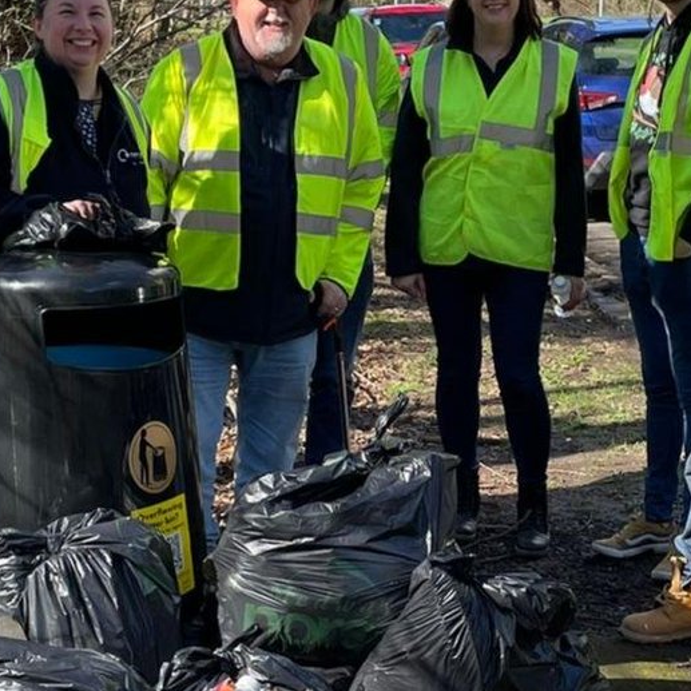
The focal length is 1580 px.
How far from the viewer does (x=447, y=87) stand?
16.1 feet

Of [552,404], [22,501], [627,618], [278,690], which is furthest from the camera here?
[552,404]

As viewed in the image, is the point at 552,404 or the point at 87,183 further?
the point at 552,404

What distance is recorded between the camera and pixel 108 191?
4.09 metres

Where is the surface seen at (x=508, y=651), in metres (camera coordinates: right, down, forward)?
(0.34, 0.64, 3.31)

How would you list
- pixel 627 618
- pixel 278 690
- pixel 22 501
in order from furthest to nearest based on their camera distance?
pixel 627 618 → pixel 22 501 → pixel 278 690

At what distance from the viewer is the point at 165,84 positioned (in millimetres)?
4274

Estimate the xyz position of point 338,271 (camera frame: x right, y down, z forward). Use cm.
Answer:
(-2, -21, 455)

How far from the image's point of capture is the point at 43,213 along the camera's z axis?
373 cm

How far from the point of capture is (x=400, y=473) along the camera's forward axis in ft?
12.5

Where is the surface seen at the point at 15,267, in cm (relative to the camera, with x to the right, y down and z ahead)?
(-76, -18, 361)

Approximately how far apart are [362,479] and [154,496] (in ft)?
1.64

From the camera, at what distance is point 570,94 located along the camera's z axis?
4.90 m

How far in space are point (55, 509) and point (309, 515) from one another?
1.94 feet

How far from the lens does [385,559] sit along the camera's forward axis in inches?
145

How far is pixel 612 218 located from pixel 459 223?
0.58 meters

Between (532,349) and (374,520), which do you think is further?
(532,349)

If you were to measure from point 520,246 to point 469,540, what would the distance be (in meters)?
0.97

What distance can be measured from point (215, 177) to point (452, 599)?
146 cm

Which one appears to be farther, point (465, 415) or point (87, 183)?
point (465, 415)

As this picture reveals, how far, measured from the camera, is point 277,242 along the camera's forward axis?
4.30 meters

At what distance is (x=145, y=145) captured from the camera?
423 centimetres

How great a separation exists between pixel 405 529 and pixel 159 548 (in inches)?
23.7
